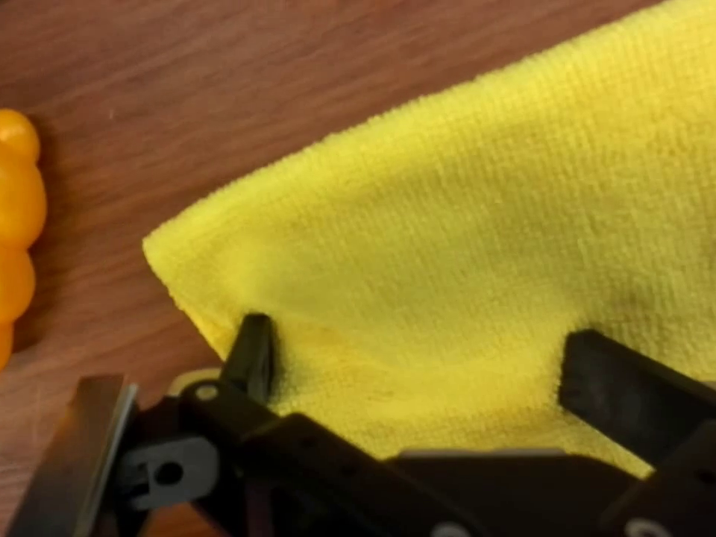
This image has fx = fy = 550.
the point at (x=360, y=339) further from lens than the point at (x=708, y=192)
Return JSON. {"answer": true}
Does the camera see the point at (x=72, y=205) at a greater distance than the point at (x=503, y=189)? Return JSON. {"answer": true}
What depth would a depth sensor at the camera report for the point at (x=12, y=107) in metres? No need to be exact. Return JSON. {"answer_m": 0.15}
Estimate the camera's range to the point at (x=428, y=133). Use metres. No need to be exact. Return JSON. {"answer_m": 0.13}
